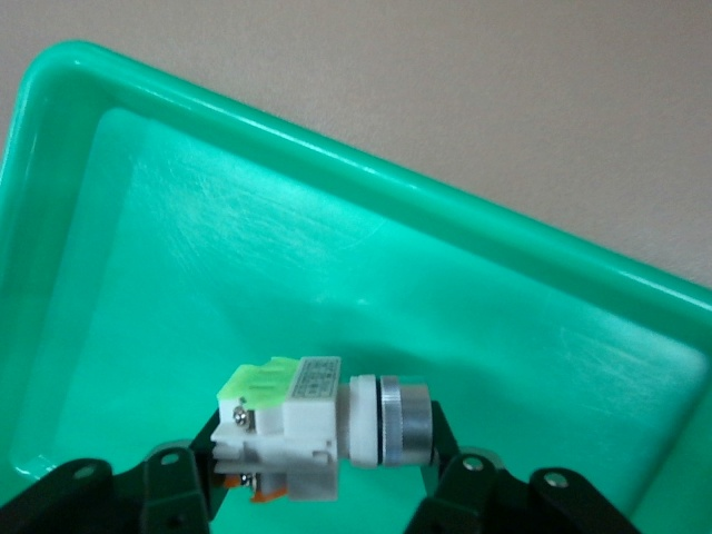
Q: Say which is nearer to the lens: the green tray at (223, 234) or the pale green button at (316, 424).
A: the pale green button
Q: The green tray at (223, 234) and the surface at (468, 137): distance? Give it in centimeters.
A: 11.9 cm
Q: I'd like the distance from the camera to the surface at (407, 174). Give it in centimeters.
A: 16.3 cm
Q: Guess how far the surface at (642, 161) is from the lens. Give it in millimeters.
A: 171 mm
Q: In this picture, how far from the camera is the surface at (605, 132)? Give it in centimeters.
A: 17.2 cm
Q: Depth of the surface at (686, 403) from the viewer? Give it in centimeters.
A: 17.7 cm
